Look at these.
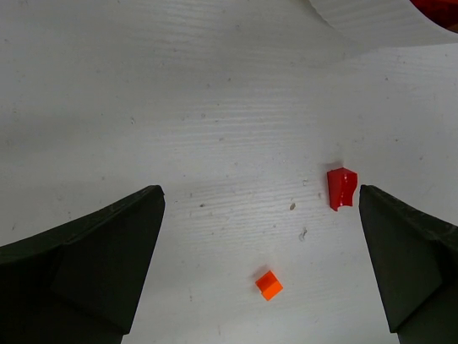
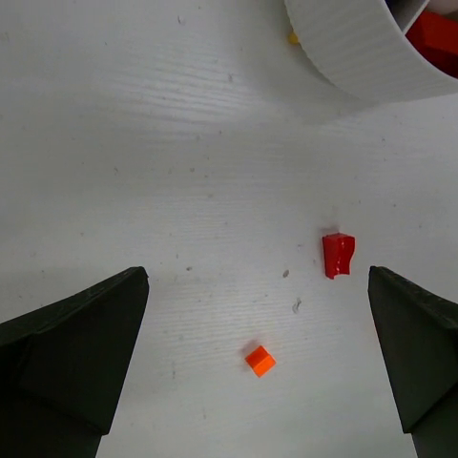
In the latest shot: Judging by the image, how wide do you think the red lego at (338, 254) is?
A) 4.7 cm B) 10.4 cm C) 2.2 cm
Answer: C
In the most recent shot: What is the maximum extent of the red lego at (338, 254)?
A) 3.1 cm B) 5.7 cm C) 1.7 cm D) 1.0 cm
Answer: A
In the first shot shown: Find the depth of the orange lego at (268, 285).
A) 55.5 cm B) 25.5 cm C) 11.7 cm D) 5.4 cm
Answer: B
